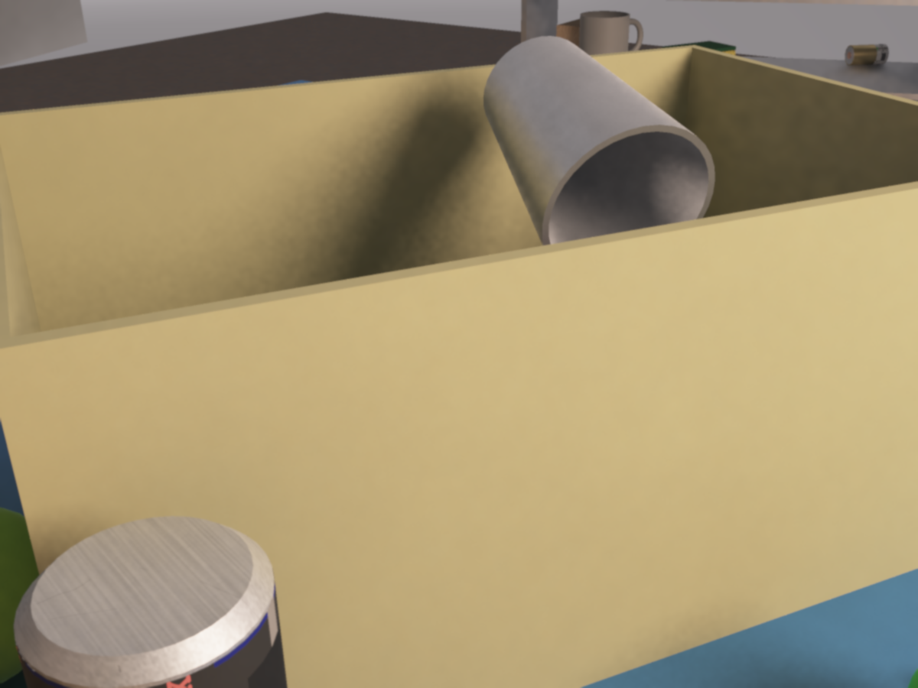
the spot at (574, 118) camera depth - 407 millimetres
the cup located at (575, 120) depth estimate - 405 millimetres
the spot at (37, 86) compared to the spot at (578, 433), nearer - The spot at (578, 433)
